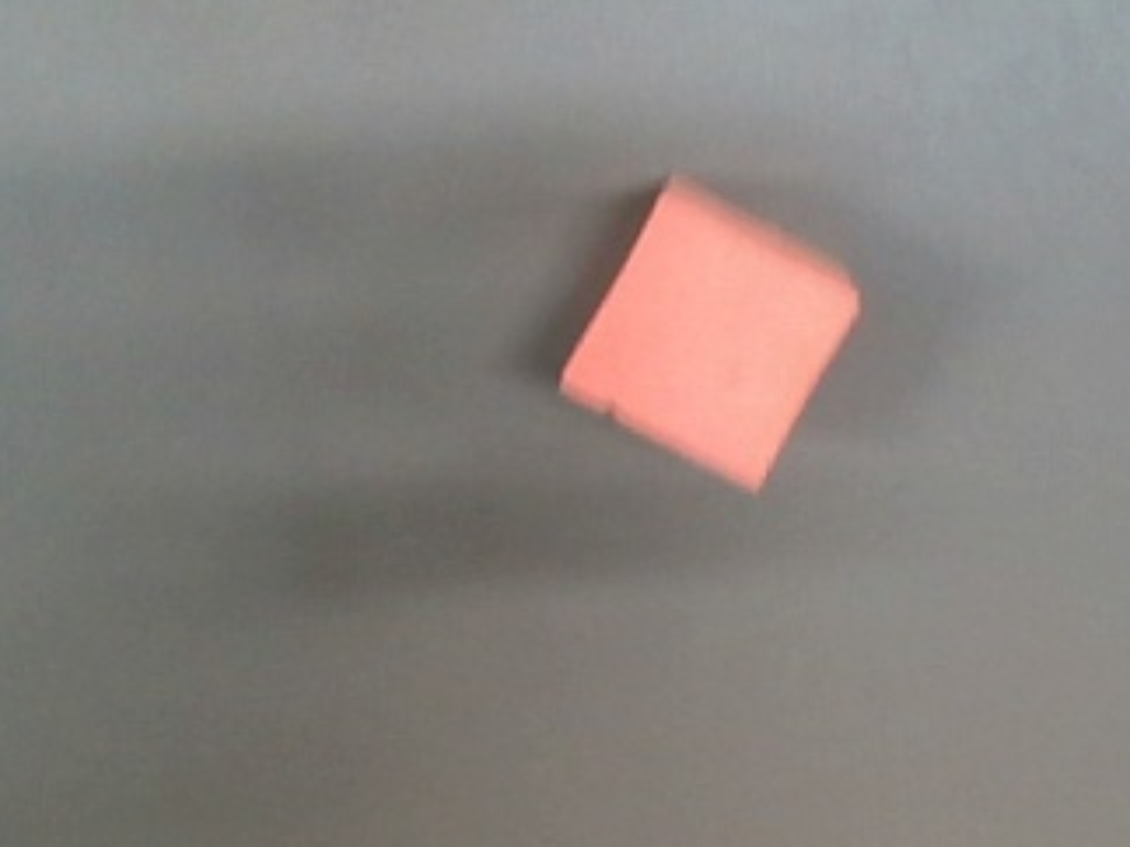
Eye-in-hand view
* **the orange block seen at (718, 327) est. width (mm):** 61
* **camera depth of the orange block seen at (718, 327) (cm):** 36.8
